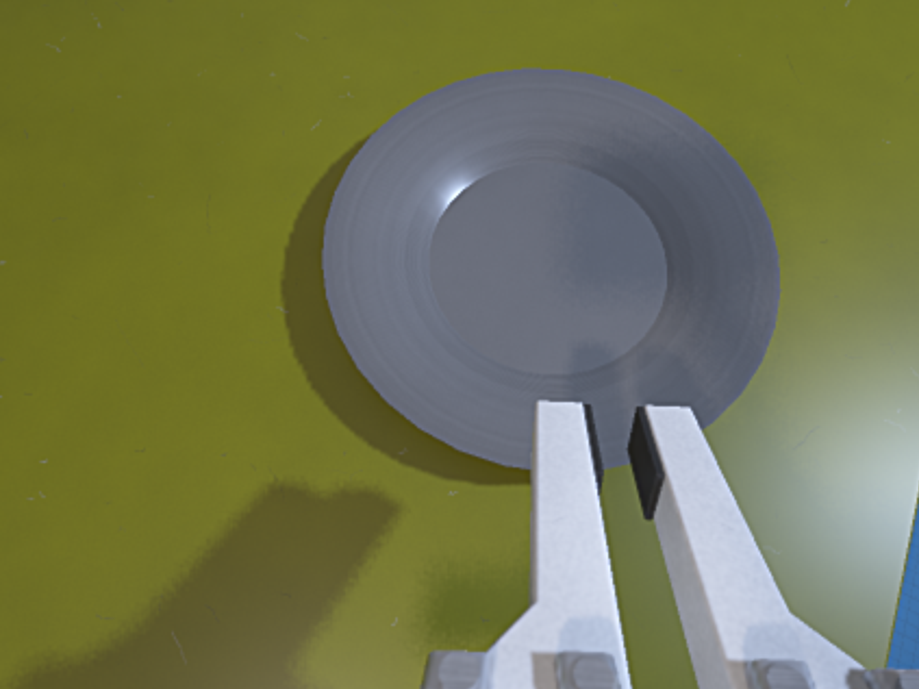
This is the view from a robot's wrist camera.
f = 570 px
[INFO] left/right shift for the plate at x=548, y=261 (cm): 0.6 left
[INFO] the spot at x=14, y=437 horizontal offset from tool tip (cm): 16.6 left
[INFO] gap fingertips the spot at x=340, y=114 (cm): 16.9
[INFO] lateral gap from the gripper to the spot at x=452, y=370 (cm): 3.6 left
